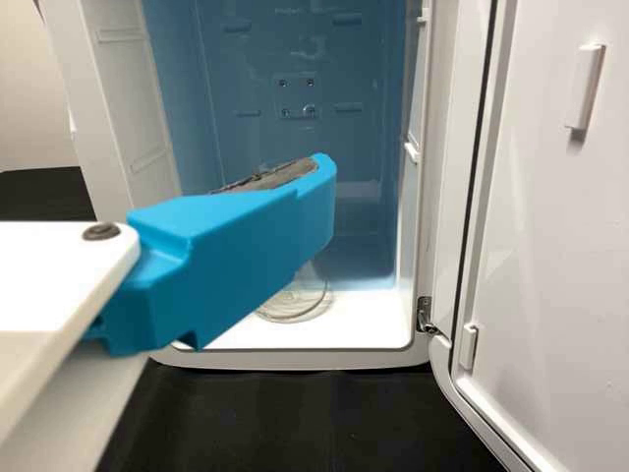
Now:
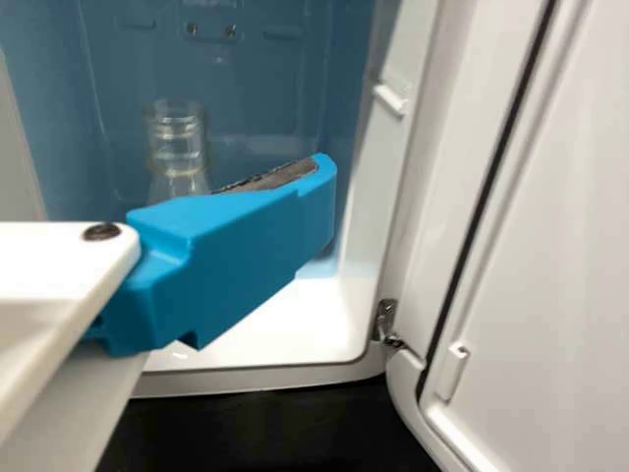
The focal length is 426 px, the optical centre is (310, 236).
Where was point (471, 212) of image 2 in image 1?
[462, 224]
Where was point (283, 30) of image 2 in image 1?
[350, 106]
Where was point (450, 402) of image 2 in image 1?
[472, 372]
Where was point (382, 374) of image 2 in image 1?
[428, 361]
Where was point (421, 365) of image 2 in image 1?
[449, 344]
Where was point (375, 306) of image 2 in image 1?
[415, 303]
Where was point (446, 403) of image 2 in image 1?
[470, 374]
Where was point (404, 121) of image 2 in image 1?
[417, 167]
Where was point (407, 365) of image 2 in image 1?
[441, 347]
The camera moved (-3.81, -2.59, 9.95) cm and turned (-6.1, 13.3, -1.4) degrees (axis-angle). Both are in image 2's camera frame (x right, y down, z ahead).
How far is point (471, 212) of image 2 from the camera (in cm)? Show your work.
Match in image 1: (462, 224)
Lens distortion: small
With the camera's turn undone = (462, 224) rotated by (6.1, -13.3, 1.4) degrees = (359, 182)
Shift in x = 359 - 471 = -112 px
Pixels from centre = 359 - 310 = 49 px
Depth = (focal length * move right - pixels from centre * move ahead) / shift = (426 * (-3.81) - 49 * 9.95) / (-112) = (-1623.06 - 487.55) / (-112) = -2110.61 / (-112) = 18.8 cm
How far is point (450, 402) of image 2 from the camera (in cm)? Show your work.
Match in image 1: (472, 372)
Lens distortion: small
With the camera's turn undone = (472, 372) rotated by (6.1, -13.3, 1.4) degrees = (361, 320)
Shift in x = 361 - 450 = -89 px
Pixels from centre = 361 - 310 = 51 px
Depth = (focal length * move right - pixels from centre * move ahead) / shift = (426 * (-3.81) - 51 * 9.95) / (-89) = (-1623.06 - 507.45) / (-89) = -2130.51 / (-89) = 23.9 cm
